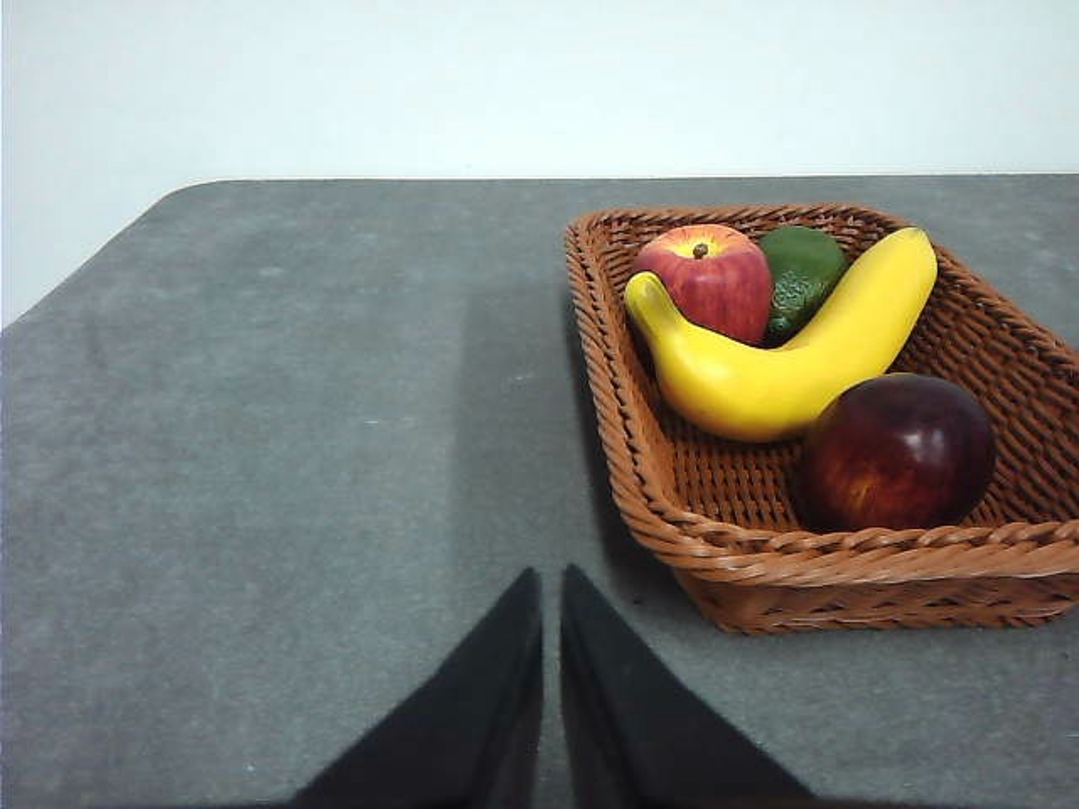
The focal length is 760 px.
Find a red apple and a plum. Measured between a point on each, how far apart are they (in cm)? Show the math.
Red apple: pixel (708, 277), depth: about 34.2 cm
Plum: pixel (896, 454), depth: about 25.5 cm
Difference in the image plane: about 8.6 cm
Depth difference = 34.2 - 25.5 = 8.7 cm
Straight-line distance = sqrt(difference in the image plane^2 + depth difference^2) = sqrt(8.6^2 + 8.7^2) = 12.2 cm
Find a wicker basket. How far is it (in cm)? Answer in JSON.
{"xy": [794, 553], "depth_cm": 21.1}
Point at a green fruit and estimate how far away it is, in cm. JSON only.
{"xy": [805, 270], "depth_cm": 38.5}
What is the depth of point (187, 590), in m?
0.276
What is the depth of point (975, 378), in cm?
34.0
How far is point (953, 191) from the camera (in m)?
0.680
